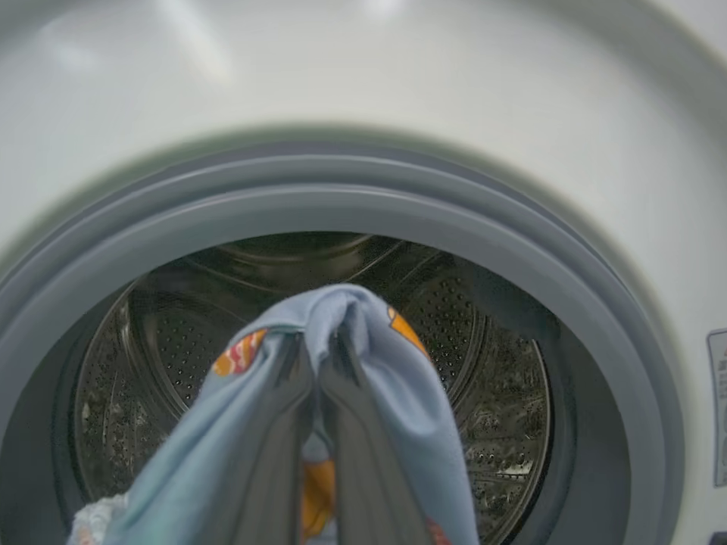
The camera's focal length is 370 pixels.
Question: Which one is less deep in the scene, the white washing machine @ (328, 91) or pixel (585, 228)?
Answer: The nearer one is the white washing machine @ (328, 91).

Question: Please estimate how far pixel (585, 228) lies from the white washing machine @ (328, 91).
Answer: 91 millimetres or so.

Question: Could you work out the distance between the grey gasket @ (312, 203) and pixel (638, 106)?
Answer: 109 millimetres or so.

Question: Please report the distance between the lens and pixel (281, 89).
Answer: Estimated at 100 millimetres.

